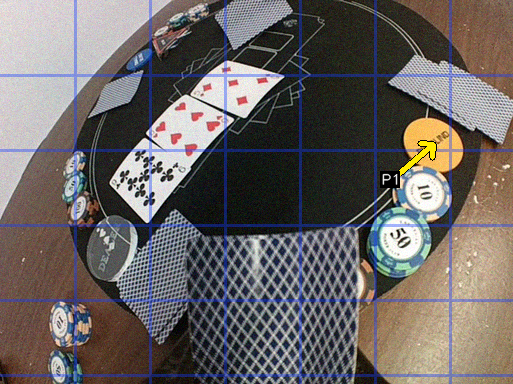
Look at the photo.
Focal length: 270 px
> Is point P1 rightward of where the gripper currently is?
Yes
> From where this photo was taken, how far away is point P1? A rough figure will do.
It's 0.17 meters away.
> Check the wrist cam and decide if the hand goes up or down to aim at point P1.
I'd say up.
